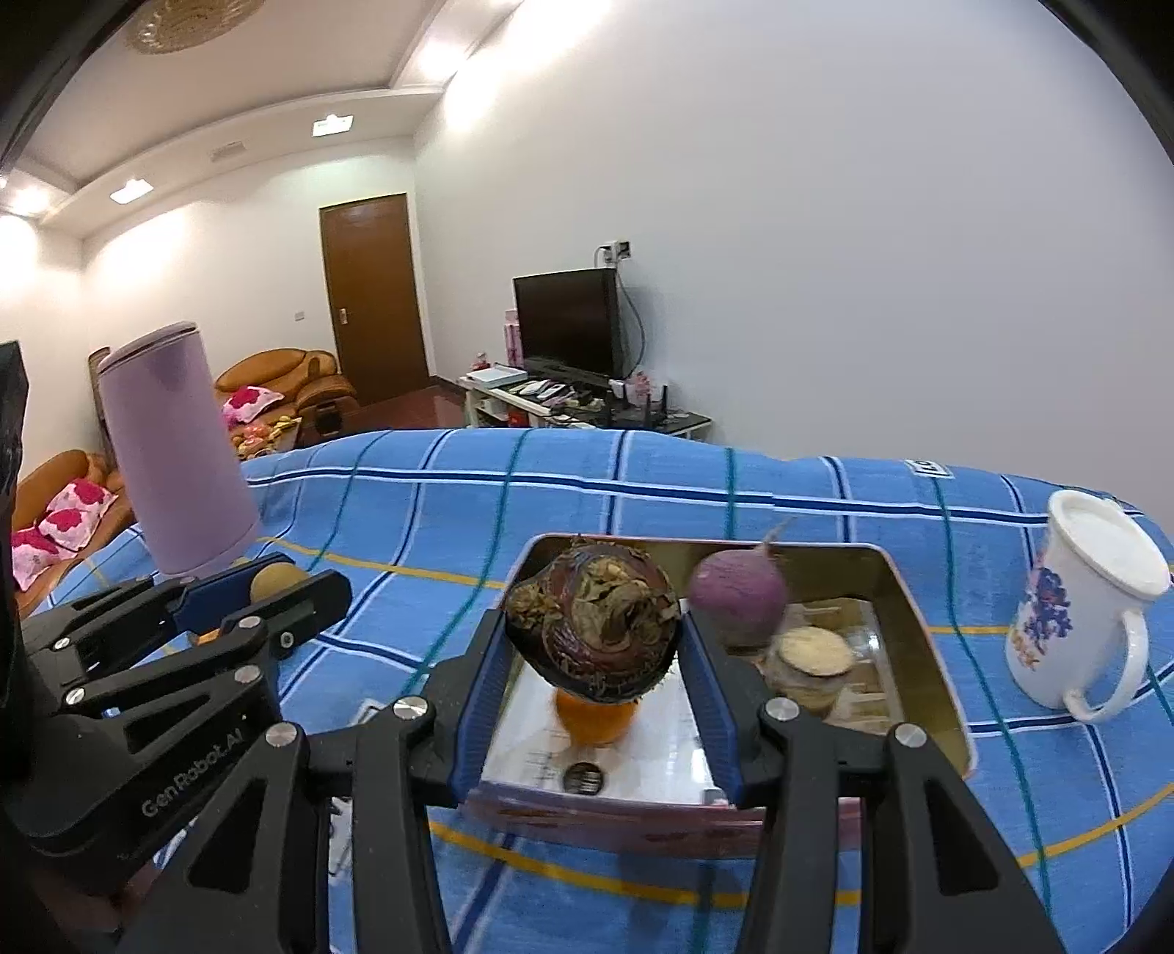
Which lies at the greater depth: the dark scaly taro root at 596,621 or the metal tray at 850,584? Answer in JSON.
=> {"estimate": "metal tray"}
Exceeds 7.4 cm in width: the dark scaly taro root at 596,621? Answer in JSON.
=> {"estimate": false}
